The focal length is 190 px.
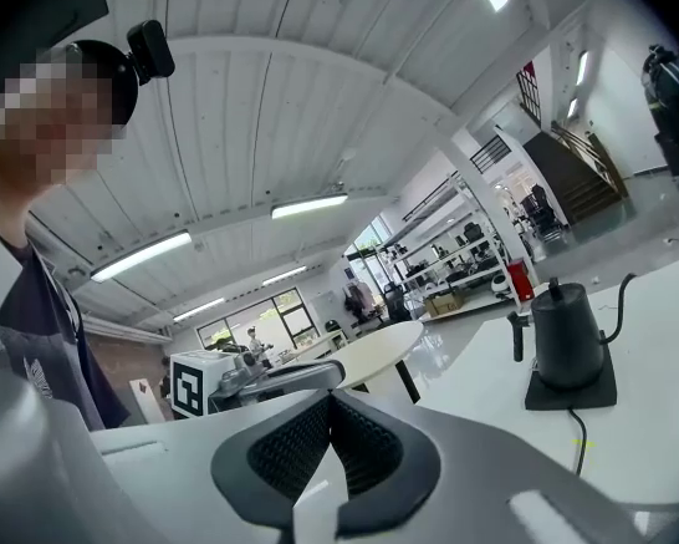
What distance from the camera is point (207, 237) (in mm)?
2391

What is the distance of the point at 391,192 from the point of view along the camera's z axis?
3.706 meters

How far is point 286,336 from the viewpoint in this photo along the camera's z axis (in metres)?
4.710

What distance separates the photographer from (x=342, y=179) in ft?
9.658

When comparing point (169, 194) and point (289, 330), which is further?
point (289, 330)

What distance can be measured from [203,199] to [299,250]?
2669 mm

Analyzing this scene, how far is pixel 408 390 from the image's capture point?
4.090 ft

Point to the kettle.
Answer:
[567,334]

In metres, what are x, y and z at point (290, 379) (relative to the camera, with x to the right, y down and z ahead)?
(-0.045, 0.098, 0.153)

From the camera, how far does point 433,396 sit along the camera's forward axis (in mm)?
413

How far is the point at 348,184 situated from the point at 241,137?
198.6 centimetres

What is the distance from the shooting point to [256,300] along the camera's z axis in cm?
485.4

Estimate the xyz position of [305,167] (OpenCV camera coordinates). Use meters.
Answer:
(-0.432, -1.373, 2.309)

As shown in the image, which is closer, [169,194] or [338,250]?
[169,194]

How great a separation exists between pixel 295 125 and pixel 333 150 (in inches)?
27.40

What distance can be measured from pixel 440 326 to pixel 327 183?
309.8cm

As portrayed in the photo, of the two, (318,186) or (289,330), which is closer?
(318,186)

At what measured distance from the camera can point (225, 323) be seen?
4448mm
